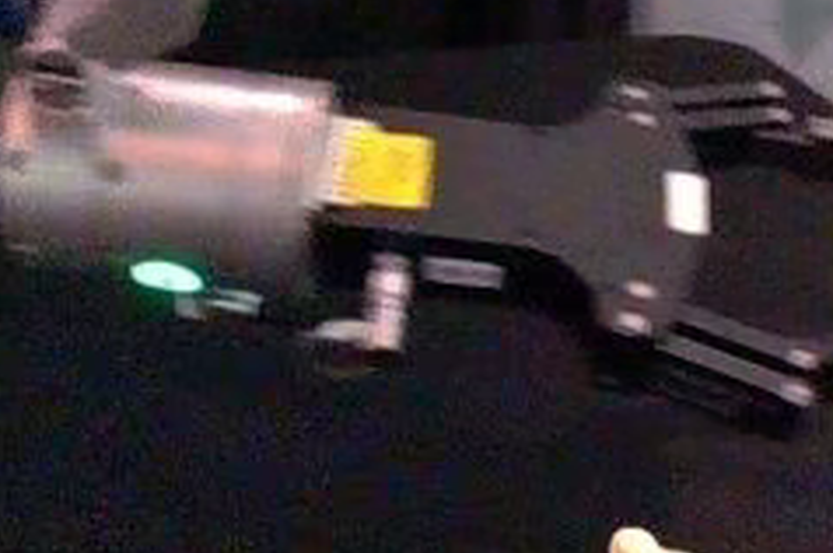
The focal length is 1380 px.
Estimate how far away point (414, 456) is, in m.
0.467
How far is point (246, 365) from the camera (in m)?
0.506
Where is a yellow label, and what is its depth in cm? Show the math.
Pixel: (383, 166)
Endpoints: (344, 169), (432, 169)
Span in the image = 432 - 344 = 88 px
Actual span ≈ 2.2 cm
Distance = focal length * actual span / span in the image = 1380 * 2.2 / 88 = 34.5 cm
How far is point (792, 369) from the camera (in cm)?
32.6
